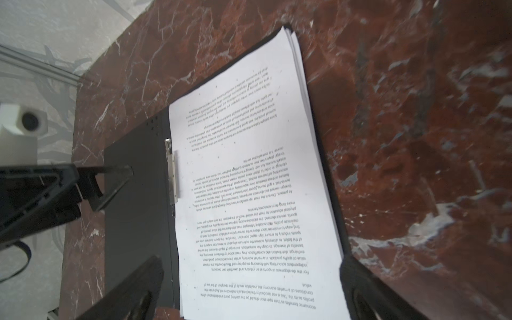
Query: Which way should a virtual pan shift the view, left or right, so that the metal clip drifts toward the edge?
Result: right
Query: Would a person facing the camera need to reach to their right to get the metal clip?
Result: yes
